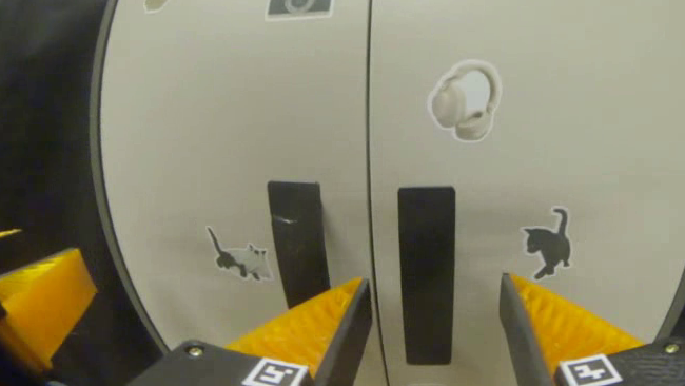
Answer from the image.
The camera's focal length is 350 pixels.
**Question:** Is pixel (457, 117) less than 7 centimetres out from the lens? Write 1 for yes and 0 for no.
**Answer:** 0

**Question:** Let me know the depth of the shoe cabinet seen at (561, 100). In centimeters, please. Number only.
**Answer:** 15.3

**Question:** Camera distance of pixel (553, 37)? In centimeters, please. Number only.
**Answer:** 14.6

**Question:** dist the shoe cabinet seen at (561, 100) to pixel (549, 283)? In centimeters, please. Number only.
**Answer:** 13.1

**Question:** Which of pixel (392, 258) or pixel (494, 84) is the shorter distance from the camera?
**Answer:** pixel (494, 84)

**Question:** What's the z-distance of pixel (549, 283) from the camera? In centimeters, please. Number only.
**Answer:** 18.0

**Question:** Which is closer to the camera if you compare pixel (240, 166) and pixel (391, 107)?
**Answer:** pixel (391, 107)

